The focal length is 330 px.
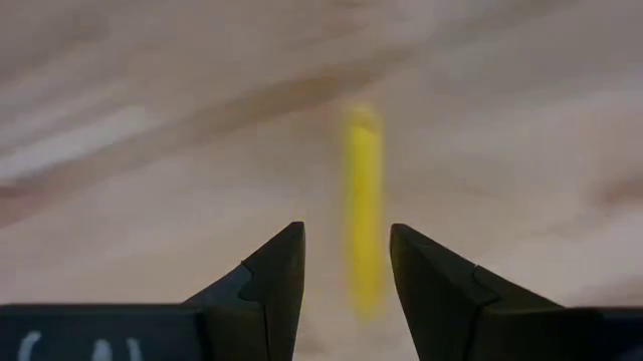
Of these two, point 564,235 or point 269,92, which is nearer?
point 269,92

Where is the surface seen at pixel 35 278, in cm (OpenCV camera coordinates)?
(-12.2, 4.0, 13.6)

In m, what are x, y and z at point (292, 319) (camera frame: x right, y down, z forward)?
(-0.008, 0.035, 0.084)

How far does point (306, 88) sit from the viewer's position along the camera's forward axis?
0.353 feet

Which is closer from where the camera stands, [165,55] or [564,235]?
[165,55]

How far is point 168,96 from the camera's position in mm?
107

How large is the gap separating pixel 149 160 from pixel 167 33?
1.74 inches

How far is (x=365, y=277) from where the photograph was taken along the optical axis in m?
0.14

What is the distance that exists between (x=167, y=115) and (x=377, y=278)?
10.5cm

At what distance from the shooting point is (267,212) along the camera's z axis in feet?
0.41

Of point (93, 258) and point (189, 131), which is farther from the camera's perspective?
point (93, 258)

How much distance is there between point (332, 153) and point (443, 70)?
0.05 meters

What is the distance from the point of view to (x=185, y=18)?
9.8 cm

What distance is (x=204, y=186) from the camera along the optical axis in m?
0.12

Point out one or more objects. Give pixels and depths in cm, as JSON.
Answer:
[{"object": "marker", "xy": [364, 201], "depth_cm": 12.6}]

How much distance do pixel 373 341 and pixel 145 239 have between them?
0.11 m

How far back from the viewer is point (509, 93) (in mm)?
110

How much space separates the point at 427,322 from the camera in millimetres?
79
